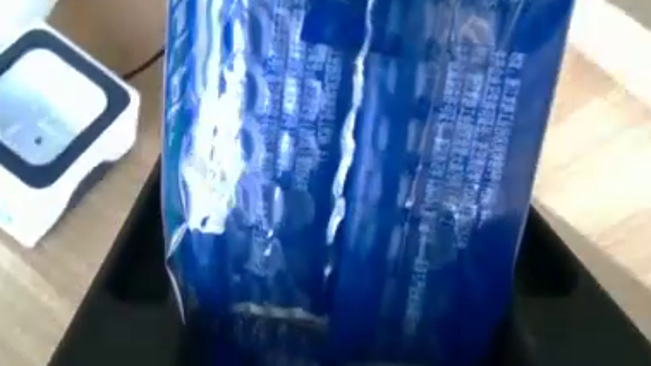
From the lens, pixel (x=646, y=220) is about 540 mm away.
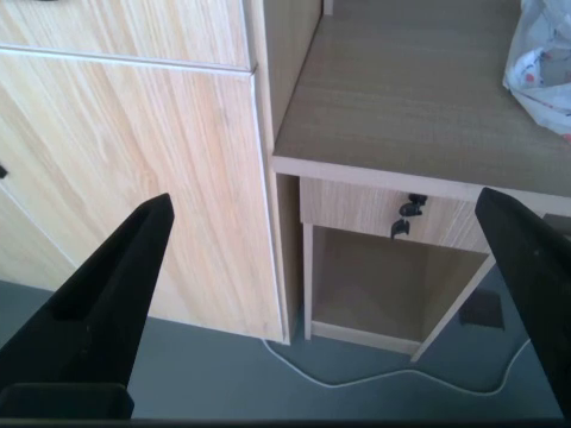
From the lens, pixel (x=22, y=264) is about 931 mm away.
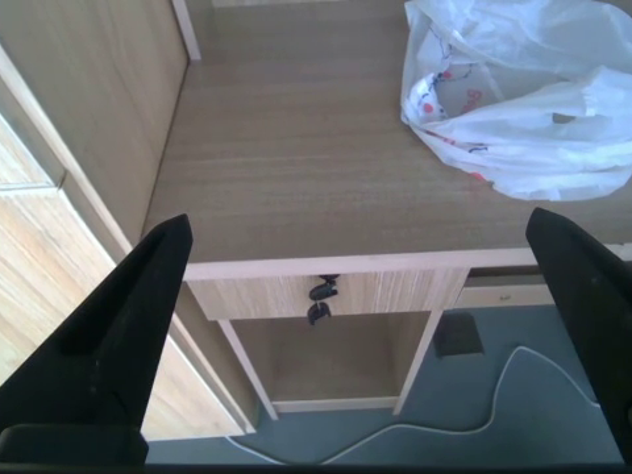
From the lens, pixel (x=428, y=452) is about 931 mm away.
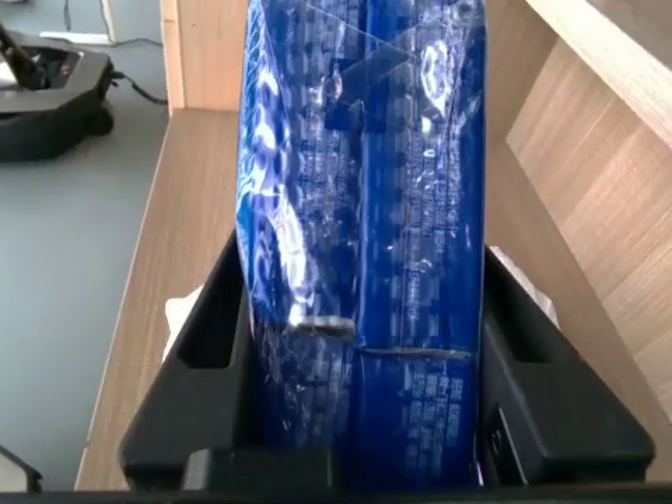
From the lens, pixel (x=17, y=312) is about 1188 mm away.
